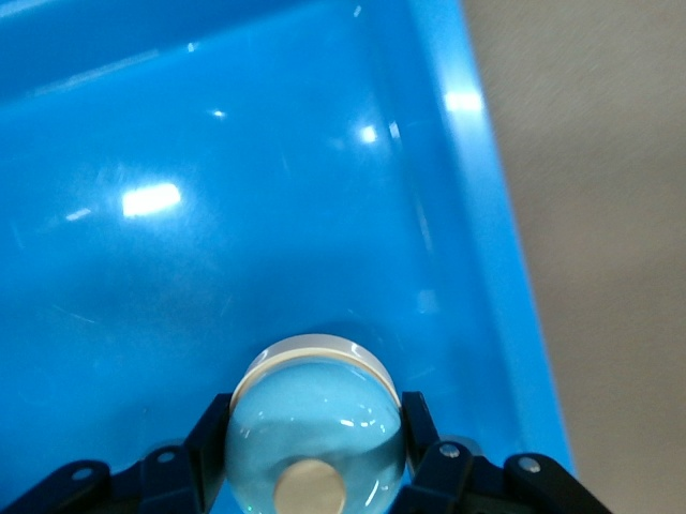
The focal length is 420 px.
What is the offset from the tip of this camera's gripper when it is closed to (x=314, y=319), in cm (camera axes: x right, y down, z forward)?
(-0.2, -3.5, 0.2)

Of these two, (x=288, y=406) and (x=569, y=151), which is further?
(x=569, y=151)

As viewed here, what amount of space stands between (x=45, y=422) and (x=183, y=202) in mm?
113

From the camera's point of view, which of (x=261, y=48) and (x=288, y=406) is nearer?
(x=288, y=406)

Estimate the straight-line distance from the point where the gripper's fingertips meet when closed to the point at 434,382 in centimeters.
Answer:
4.8

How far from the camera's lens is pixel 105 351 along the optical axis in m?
0.170

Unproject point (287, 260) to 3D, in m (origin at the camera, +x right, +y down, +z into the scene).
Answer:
(-0.023, 0.001, 0.163)

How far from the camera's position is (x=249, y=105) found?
6.09 inches

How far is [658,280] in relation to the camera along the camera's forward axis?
0.166 m

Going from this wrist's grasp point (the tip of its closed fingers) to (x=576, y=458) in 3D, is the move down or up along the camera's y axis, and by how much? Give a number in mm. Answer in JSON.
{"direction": "down", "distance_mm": 27}

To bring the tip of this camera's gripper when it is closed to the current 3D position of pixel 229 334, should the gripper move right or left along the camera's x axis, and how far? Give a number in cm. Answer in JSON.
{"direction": "left", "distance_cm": 3.6}

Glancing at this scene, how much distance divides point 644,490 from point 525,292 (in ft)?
0.406

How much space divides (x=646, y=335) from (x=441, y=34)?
145mm

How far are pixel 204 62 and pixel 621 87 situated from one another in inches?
6.16

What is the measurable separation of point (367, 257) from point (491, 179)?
0.181 ft

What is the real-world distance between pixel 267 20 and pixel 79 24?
0.061 meters

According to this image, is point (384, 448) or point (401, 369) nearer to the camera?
point (384, 448)

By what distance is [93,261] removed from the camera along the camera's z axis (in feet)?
0.539

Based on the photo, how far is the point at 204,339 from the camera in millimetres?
168

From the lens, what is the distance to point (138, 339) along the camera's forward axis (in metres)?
0.169

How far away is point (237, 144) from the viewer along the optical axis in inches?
6.17

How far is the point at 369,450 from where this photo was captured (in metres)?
0.121

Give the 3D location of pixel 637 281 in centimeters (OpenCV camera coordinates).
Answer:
(11.8, 0.9, 16.6)

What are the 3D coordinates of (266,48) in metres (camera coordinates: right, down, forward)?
(-0.029, -0.077, 0.152)

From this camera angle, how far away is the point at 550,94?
0.155 m
